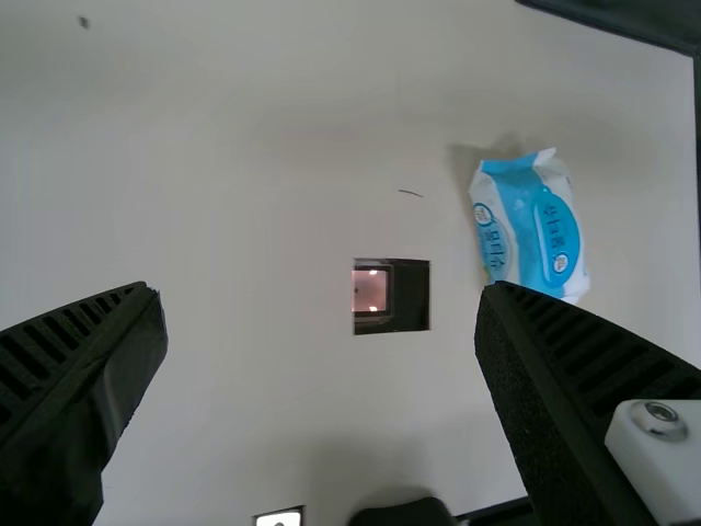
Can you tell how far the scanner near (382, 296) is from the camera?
The depth is 13.8 inches.
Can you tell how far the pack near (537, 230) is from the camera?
The depth is 13.3 inches.
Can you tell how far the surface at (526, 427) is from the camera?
The depth is 3.3 inches.
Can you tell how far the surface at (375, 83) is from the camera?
The depth is 13.9 inches.
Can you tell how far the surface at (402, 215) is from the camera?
The depth is 14.2 inches.
